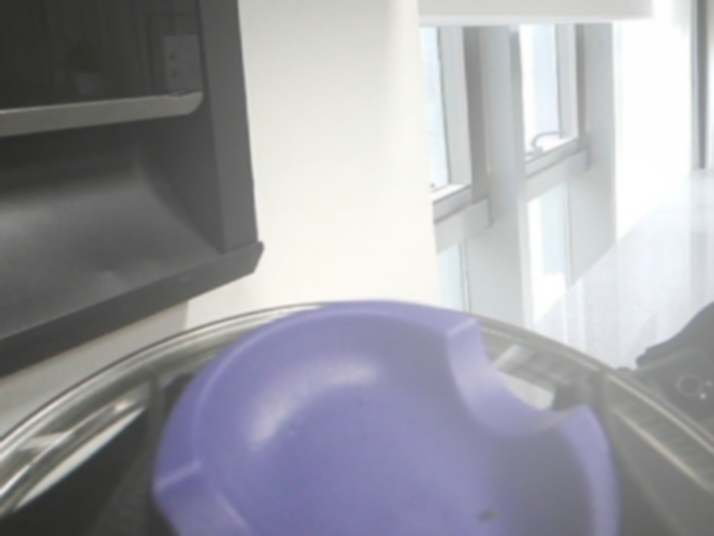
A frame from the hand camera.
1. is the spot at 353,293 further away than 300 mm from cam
yes
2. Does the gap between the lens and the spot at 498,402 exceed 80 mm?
yes
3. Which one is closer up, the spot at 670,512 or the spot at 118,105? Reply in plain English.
The spot at 670,512, by the look of it.
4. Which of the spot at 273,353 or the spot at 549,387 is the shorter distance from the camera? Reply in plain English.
The nearer one is the spot at 273,353.
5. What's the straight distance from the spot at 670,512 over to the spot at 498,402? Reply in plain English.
I get 27 mm.
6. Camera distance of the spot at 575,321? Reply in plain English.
About 1177 mm from the camera.
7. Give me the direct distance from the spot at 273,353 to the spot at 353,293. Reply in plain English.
616 mm or so.
